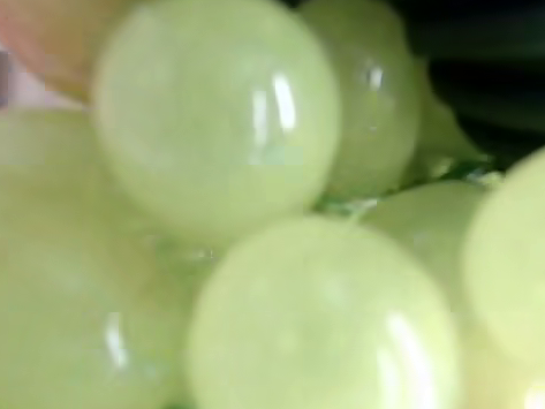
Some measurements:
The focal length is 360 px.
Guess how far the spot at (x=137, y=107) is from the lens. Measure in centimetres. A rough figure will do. 6 centimetres
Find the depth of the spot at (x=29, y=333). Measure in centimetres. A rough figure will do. 7 centimetres
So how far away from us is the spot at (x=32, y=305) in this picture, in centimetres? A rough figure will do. 7 centimetres
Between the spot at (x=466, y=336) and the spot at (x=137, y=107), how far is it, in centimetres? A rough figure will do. 7 centimetres
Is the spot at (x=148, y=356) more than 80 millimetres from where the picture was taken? Nope
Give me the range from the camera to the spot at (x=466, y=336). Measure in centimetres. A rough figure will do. 6 centimetres
